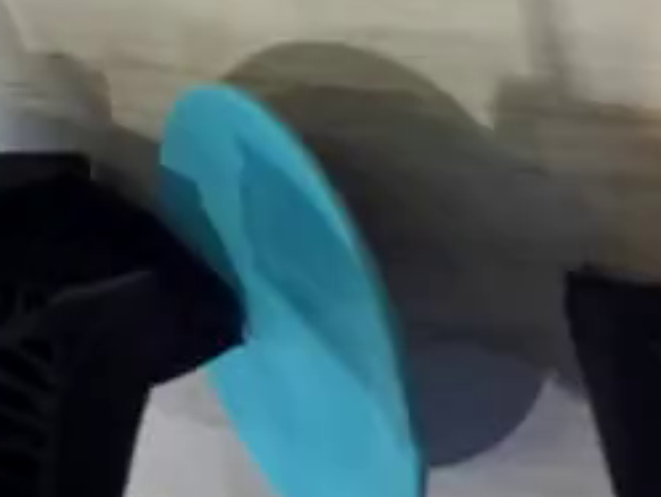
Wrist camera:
What's the z-distance of pixel x=473, y=439 from the camera? (in m) No need to be exact.
0.24
pixel x=269, y=168 further from lens than pixel x=258, y=434
no
Work out how far pixel x=367, y=89 is from the camera's viewpoint. (in m) No need to be exact.
0.22
